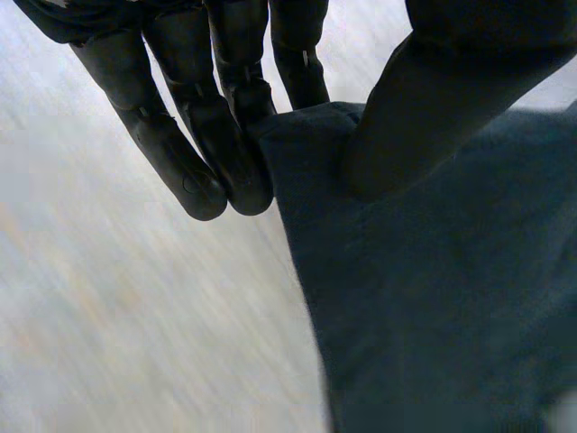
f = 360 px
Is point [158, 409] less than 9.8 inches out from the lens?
nope
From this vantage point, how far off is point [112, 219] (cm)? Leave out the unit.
57.2
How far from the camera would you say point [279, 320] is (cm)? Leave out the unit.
61.9
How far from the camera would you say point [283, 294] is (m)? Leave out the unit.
0.632
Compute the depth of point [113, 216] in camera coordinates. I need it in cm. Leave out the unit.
57.3
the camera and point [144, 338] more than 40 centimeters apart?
yep
